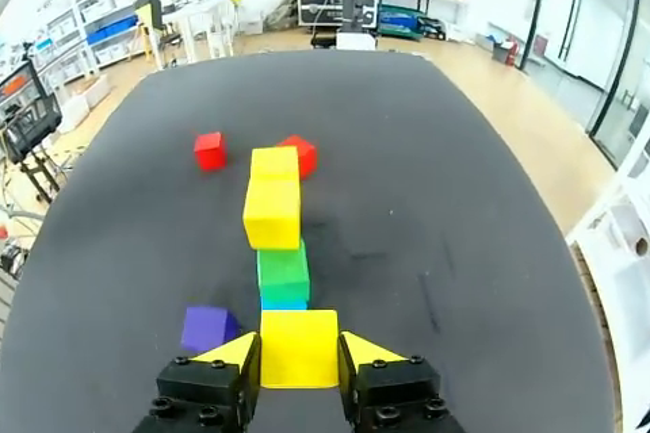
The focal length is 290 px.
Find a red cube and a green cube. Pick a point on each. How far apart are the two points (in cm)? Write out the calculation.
Red cube: pixel (209, 144), depth ≈ 29.3 cm
Green cube: pixel (283, 272), depth ≈ 16.5 cm
Gap in the image plane ≈ 15.4 cm
Depth gap = 29.3 - 16.5 = 12.8 cm
Straight-line distance = √(gap in the image plane² + depth gap²) = √(15.4² + 12.8²) = 20.0 cm
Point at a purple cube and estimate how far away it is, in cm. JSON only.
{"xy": [209, 326], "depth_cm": 17.4}
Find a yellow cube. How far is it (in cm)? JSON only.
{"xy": [298, 340], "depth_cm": 10.7}
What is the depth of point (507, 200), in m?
0.28
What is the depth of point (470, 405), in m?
0.16
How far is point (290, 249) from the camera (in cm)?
17.2
